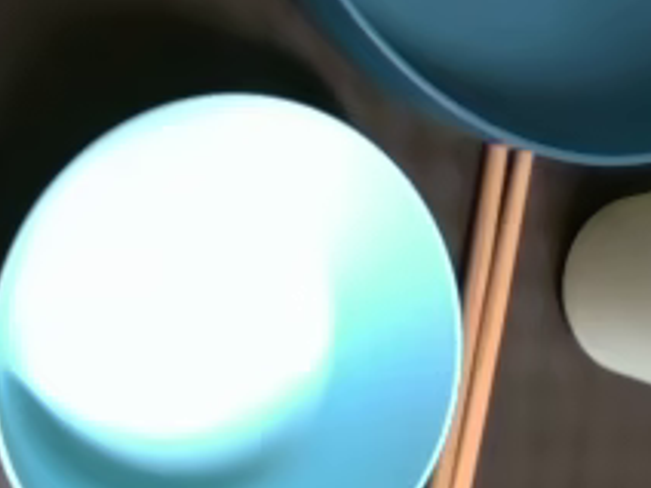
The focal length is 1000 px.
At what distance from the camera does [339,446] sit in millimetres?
268

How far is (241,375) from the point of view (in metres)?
0.28

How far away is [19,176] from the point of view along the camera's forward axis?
0.25 meters

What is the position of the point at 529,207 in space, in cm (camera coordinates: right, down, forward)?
(6.3, -1.1, 32.9)

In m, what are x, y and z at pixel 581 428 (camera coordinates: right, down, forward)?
(0.082, 0.061, 0.341)

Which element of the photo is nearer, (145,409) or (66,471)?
(66,471)

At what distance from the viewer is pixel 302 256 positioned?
27.7cm

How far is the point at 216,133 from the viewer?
242mm

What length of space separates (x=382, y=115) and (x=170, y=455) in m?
0.12

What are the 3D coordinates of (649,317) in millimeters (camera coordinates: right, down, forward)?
(89, 21, 296)

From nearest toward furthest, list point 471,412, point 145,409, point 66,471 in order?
point 66,471
point 145,409
point 471,412

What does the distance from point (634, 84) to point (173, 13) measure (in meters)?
0.14

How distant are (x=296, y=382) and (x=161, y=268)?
0.05 metres

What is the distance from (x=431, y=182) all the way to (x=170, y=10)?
3.76 inches

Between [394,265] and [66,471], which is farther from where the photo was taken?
[394,265]

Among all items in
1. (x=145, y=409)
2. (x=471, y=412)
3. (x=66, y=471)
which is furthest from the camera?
(x=471, y=412)

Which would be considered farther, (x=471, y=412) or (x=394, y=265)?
(x=471, y=412)

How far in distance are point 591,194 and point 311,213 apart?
4.59 inches

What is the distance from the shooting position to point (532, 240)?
0.33m

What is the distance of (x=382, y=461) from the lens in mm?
259

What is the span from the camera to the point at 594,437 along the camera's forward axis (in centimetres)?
34.4

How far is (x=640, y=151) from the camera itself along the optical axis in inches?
10.89

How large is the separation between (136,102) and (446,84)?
0.09 meters
